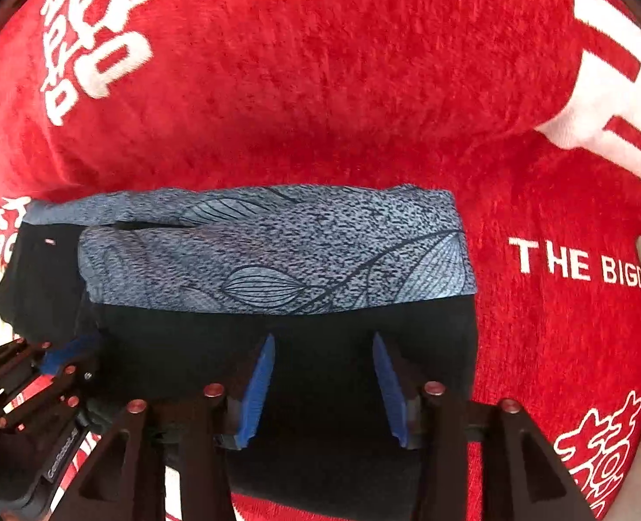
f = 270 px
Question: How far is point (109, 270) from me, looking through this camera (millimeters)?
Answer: 125

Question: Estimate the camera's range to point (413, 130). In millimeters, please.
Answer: 129

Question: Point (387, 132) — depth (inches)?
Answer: 5.3

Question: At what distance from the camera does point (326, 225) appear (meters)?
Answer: 0.112

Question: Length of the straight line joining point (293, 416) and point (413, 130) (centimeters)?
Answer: 15.1

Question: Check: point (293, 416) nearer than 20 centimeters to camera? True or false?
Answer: True.

